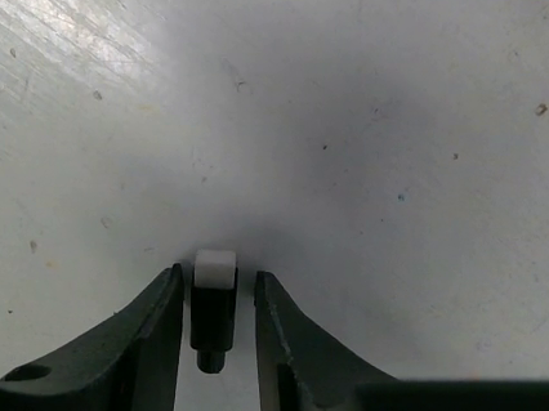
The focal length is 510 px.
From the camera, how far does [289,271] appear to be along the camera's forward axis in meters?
0.150

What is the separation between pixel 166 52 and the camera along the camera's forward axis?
12.0cm

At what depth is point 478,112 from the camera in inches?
5.15

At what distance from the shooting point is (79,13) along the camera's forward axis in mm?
116

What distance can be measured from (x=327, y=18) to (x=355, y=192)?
0.046 meters

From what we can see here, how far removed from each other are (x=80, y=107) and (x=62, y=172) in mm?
19

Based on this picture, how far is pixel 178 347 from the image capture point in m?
0.145

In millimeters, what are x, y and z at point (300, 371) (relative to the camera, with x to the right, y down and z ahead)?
(4, 26, 78)

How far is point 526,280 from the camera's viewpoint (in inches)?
6.08

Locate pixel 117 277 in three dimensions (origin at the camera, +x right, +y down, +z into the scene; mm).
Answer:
(-47, 22, 148)

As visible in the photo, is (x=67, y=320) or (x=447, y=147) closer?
(x=447, y=147)

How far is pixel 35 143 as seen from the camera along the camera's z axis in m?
0.129

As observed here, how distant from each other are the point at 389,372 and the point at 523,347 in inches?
1.71

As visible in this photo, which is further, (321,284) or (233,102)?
(321,284)

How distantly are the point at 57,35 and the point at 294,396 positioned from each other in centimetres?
9.8

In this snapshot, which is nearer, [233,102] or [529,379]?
[233,102]

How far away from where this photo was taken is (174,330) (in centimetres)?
13.6
